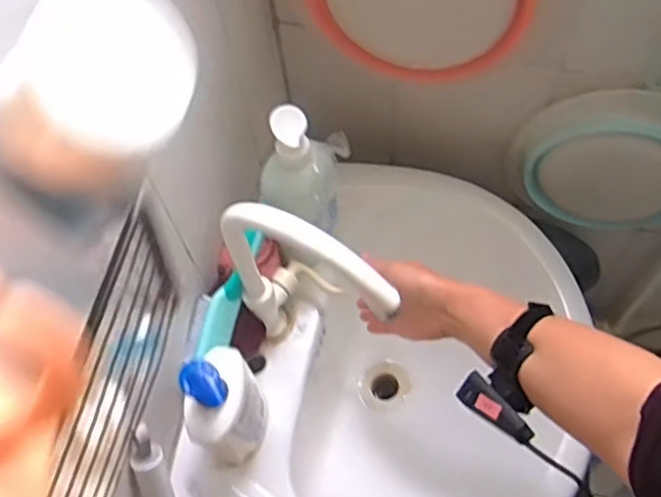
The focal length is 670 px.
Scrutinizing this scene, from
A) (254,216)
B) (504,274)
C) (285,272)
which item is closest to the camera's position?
(254,216)

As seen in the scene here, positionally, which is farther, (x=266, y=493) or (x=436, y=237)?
(x=436, y=237)

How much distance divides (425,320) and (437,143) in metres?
0.383

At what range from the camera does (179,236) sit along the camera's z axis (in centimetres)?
66.0

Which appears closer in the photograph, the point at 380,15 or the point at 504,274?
the point at 380,15

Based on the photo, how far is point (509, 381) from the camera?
0.526 metres

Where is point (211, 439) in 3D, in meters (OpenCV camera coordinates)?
(-0.105, 0.172, 0.605)

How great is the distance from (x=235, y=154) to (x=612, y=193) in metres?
0.525

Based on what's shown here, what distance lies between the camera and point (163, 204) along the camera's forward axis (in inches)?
24.41

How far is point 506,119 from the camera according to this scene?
0.860m

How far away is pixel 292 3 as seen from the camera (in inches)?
29.91

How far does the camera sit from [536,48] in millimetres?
754

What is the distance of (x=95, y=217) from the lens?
0.200 metres

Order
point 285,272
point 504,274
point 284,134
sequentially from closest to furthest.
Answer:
point 284,134
point 285,272
point 504,274

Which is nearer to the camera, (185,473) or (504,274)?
(185,473)

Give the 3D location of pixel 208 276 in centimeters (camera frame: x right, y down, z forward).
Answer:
(-12.9, 3.2, 74.6)

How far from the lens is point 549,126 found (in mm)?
854

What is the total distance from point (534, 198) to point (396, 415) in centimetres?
36.6

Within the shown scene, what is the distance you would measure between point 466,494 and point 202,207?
0.439 metres

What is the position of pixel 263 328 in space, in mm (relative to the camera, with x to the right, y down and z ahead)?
(-71, 89, 739)

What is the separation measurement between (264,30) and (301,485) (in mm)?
543

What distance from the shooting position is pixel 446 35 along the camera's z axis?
0.725m

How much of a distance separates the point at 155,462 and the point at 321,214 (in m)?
0.292
